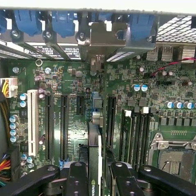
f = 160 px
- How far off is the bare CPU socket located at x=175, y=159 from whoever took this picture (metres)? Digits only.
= 0.231
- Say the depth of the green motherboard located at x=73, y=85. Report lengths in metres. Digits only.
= 0.208
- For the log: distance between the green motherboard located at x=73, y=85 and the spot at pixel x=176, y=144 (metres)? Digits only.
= 0.163
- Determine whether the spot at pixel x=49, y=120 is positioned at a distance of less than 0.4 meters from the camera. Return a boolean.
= True
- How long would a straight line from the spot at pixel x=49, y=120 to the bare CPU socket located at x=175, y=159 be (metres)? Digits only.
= 0.183
